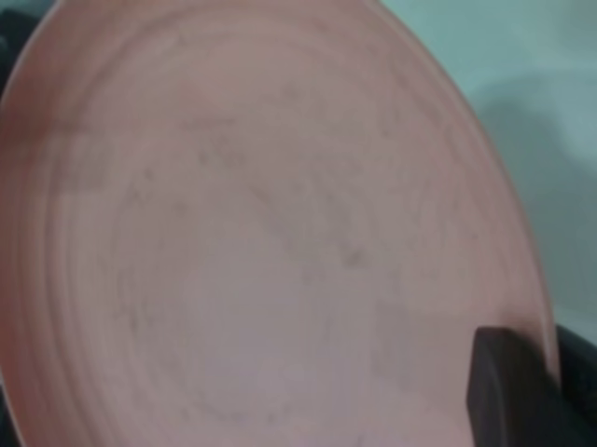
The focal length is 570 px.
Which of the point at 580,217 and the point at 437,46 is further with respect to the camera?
the point at 437,46

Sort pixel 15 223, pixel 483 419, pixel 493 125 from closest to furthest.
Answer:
pixel 483 419 → pixel 15 223 → pixel 493 125

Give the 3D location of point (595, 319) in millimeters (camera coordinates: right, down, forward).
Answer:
(112, 34, 212)

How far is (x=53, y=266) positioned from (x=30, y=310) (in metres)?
0.019

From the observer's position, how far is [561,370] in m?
0.112

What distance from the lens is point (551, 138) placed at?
0.232 m

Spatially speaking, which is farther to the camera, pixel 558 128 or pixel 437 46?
pixel 437 46

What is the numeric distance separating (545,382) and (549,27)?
185 mm

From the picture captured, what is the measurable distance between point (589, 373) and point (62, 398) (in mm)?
178

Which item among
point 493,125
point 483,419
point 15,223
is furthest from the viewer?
point 493,125

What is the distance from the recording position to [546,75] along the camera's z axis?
0.237 m

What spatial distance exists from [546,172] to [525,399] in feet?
0.528

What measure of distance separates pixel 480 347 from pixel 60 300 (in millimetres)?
160

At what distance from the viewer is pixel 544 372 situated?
0.347 ft

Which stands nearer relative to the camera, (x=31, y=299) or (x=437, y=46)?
(x=31, y=299)

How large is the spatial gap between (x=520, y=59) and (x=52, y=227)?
0.203 meters

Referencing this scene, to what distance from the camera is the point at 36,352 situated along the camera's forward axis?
213mm

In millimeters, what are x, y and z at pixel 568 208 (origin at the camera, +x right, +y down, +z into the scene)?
(108, -8, 224)

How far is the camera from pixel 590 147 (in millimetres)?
219

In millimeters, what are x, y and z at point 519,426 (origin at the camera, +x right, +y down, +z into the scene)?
(34, 30, 88)

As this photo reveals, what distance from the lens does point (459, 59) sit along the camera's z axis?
273 mm

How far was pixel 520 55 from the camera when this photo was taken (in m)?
0.247

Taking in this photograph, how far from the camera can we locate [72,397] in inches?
8.34
